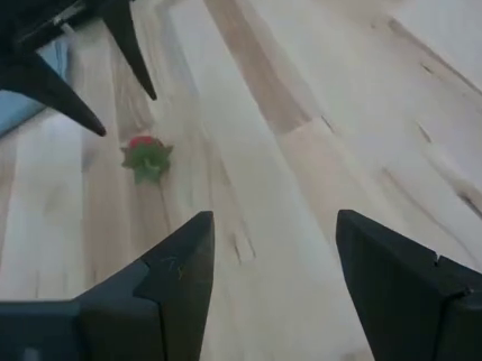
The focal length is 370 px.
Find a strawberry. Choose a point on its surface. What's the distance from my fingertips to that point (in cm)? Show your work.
Where the fingertips would meet: at (276, 223), depth ≈ 10.9 cm
Strawberry: at (147, 156), depth ≈ 28.5 cm
Ahead = object depth - fingertip depth = 28.5 - 10.9 = 17.6 cm
Right of the fingertips ≈ -8.3 cm
Down from the fingertips ≈ -2.3 cm
Distance = √(ahead² + right² + down²) = √(17.6² + (-8.3)² + (-2.3)²) = 19.6 cm
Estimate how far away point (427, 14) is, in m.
0.286
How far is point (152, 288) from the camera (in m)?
0.062
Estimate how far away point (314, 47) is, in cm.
31.5
